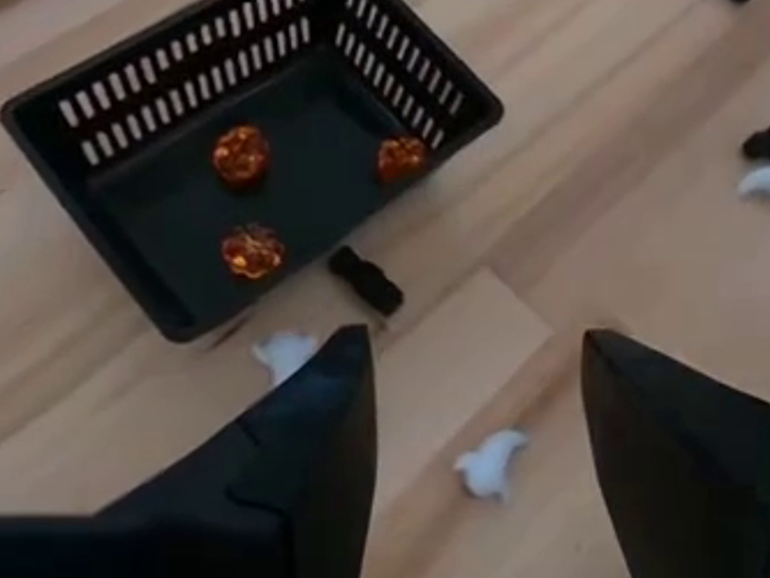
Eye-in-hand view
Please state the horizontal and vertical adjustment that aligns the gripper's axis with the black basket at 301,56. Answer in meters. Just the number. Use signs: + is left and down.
+0.071, -0.016

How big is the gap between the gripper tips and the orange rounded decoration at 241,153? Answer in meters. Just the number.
0.236

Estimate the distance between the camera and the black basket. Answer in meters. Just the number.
0.354

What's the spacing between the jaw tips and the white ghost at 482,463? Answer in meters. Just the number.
0.190

